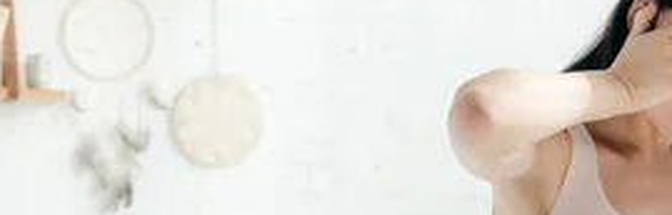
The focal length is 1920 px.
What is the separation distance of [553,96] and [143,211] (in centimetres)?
277

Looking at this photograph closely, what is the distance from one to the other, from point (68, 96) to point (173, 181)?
0.30 meters

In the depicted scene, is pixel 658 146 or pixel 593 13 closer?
pixel 658 146

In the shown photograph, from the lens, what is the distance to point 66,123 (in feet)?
14.1

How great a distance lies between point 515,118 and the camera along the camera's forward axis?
1630mm

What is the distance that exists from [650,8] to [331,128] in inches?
105

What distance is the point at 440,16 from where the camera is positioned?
4.46 metres

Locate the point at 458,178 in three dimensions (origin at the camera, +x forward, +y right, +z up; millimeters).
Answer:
(4466, 285, -166)

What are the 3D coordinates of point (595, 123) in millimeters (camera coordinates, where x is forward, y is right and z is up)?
(1924, 261, -16)

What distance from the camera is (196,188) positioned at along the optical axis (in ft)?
14.3

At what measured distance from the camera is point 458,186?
447 cm

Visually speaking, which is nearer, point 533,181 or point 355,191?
point 533,181

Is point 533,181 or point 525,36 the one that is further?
point 525,36

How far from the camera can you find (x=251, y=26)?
439cm

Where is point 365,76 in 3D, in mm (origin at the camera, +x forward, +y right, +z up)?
(4422, 69, 72)

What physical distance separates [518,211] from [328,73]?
2585mm

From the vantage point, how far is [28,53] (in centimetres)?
429

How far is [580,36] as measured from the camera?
454cm

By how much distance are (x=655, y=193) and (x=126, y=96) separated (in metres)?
2.56

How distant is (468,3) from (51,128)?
999 mm

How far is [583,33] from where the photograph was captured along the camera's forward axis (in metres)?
4.55
